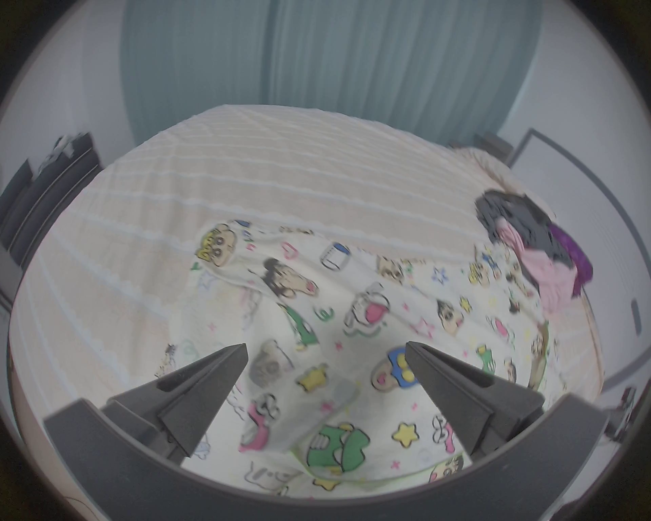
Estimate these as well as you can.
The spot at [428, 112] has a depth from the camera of 89 centimetres.
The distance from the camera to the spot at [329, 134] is 49 centimetres.
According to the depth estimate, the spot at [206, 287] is 15 centimetres from the camera.
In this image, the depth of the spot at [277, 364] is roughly 13 centimetres.
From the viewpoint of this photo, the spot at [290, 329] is 14 centimetres away.
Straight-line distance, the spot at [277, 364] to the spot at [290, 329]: 3 centimetres.
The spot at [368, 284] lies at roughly 16 centimetres from the camera.
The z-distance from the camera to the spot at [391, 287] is 16 centimetres.
